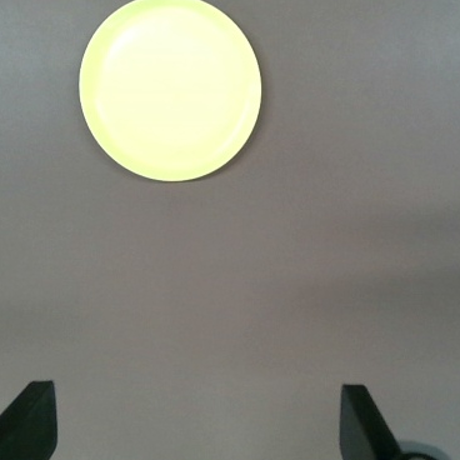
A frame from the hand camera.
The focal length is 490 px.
Aligning with the yellow plate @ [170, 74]. Lateral correction? Vertical correction (cm)?
Answer: left by 5.3 cm, then up by 17.1 cm
what's the forward distance to the yellow plate from the fingertips along the tool axis
Answer in cm.
Answer: 35.9 cm
